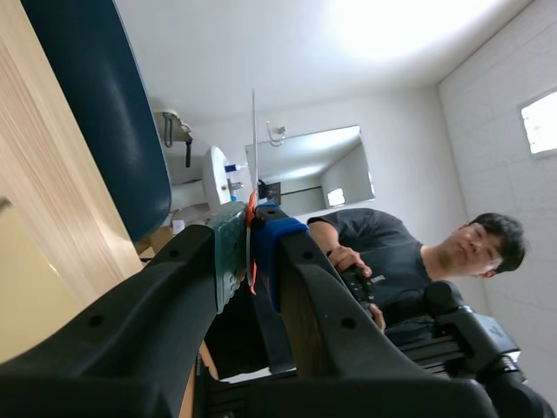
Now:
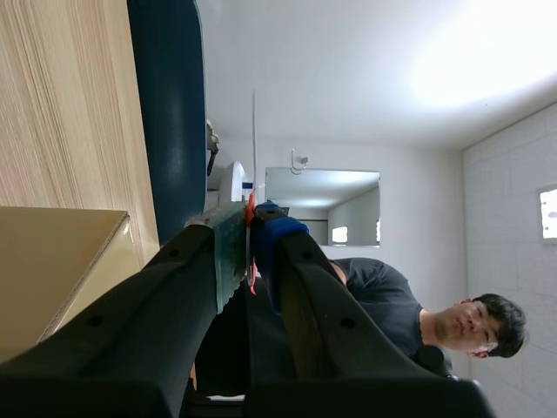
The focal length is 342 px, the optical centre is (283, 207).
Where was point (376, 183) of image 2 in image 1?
[359, 137]
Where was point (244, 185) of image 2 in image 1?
[227, 169]
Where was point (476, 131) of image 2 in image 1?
[446, 61]
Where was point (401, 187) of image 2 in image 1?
[383, 135]
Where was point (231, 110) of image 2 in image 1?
[194, 94]
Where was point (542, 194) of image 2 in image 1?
[523, 110]
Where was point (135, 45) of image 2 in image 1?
[38, 28]
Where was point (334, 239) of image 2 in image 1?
[331, 203]
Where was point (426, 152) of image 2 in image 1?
[401, 95]
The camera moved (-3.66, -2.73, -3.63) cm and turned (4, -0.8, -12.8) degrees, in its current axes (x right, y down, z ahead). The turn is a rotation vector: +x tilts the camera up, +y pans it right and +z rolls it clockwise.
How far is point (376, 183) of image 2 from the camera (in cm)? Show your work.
In image 1: (359, 137)
Lens distortion: small
Without the rotation = (359, 137) rotated by (-4, 0.8, 12.8) degrees = (374, 180)
Disparity in y = 180 - 183 = -3 px, too small to triangulate
Estimated depth ≈ 272.2 cm
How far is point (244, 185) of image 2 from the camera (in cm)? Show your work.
In image 1: (227, 169)
Lens distortion: small
Without the rotation = (227, 169) rotated by (-4, 0.8, 12.8) degrees = (239, 182)
Disparity in x = 239 - 244 = -5 px, too small to triangulate
Estimated depth ≈ 260.8 cm
